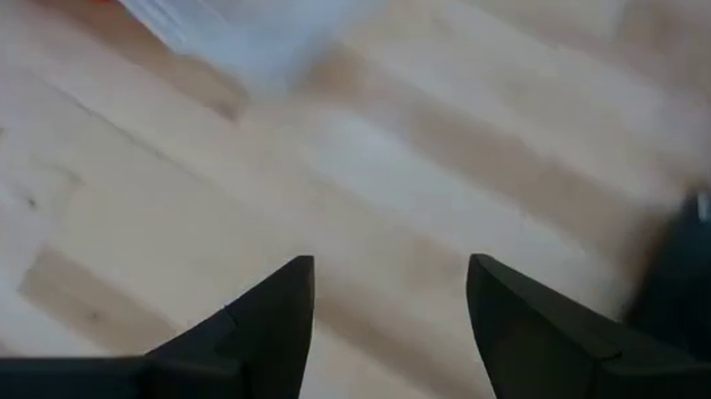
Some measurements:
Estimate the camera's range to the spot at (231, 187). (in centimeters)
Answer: It's 29.9 cm away.
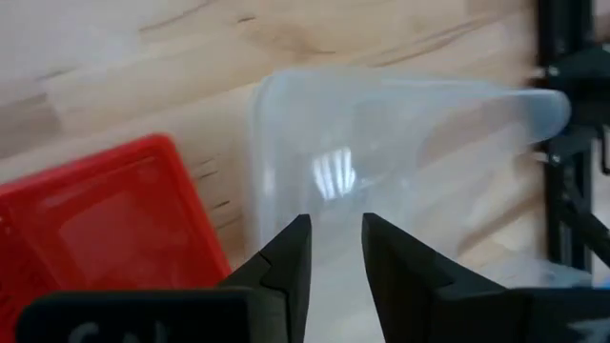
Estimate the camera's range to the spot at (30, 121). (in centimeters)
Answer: It's 19.0 cm away.
